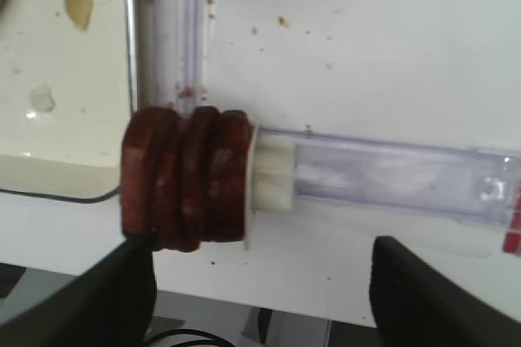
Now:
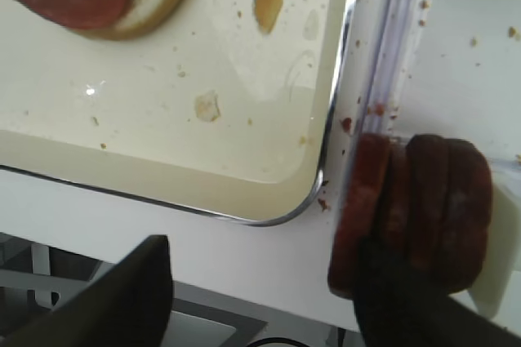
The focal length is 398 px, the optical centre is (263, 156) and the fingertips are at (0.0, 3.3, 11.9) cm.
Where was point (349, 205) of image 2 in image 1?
[124, 165]
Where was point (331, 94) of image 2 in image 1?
[131, 78]
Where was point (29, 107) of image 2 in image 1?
out of view
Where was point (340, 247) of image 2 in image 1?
[123, 203]
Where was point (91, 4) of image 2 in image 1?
out of view
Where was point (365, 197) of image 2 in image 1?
[134, 157]
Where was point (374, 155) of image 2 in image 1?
[144, 122]
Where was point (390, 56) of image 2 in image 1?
[190, 46]
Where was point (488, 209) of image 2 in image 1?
[244, 160]
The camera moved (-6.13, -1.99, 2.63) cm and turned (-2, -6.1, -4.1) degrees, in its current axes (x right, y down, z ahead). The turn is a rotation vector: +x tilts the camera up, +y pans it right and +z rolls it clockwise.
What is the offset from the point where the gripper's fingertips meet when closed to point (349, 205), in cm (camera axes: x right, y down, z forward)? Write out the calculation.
Match in image 1: (124, 165)
Lens distortion: small
With the camera's turn undone = (124, 165) rotated by (2, 6.1, 4.1) degrees = (170, 143)
Disparity in x = 170 - 349 = -179 px
Pixels from centre = 170 - 263 = -93 px
Depth = (focal length · move right - pixels from centre · move ahead) / disparity = (398 · (-6.13) - (-93) · 2.63) / (-179) = (-2439.74 - (-244.59)) / (-179) = -2195.15 / (-179) = 12.3 cm
Right of the camera = (x - centre x) · depth / focal length = (349 - 263) · 12.3 / 398 = 2.7 cm
Down from the camera = (y - centre y) · depth / focal length = (205 - 156) · 12.3 / 398 = 1.5 cm
Offset = (right, down, depth) - fingertips = (2.7, 1.5, 12.3) - (0.0, 3.3, 11.9) = (2.7, -1.8, 0.4) cm
Between the fingers? maybe
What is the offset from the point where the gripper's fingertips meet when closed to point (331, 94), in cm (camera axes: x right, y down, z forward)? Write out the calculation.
Match in image 1: (131, 78)
Lens distortion: small
With the camera's turn undone = (131, 78) rotated by (2, 6.1, 4.1) degrees = (182, 58)
Disparity in x = 182 - 331 = -149 px
Pixels from centre = 182 - 263 = -81 px
Depth = (focal length · move right - pixels from centre · move ahead) / disparity = (398 · (-6.13) - (-81) · 2.63) / (-149) = (-2439.74 - (-213.03)) / (-149) = -2226.71 / (-149) = 14.9 cm
Right of the camera = (x - centre x) · depth / focal length = (331 - 263) · 14.9 / 398 = 2.5 cm
Down from the camera = (y - centre y) · depth / focal length = (94 - 156) · 14.9 / 398 = -2.3 cm
Offset = (right, down, depth) - fingertips = (2.5, -2.3, 14.9) - (0.0, 3.3, 11.9) = (2.5, -5.6, 3.0) cm
Between the fingers? no
